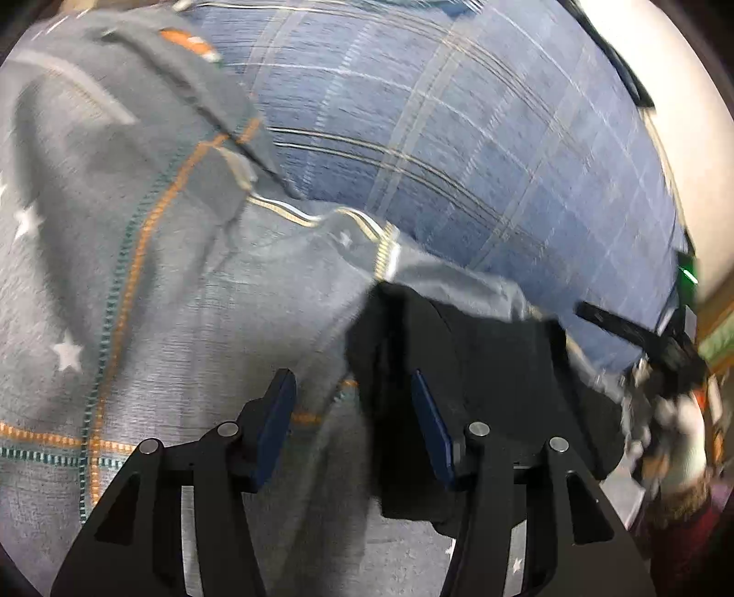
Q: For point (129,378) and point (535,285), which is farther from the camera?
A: point (535,285)
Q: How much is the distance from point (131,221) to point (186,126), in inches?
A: 3.0 in
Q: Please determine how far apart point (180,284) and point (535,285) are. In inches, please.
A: 16.1 in
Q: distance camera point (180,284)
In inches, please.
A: 5.4 in
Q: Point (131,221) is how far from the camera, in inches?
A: 4.0 in
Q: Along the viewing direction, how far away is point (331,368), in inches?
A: 6.2 in
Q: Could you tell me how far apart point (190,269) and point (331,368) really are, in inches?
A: 4.0 in
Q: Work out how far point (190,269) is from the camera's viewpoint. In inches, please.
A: 5.7 in
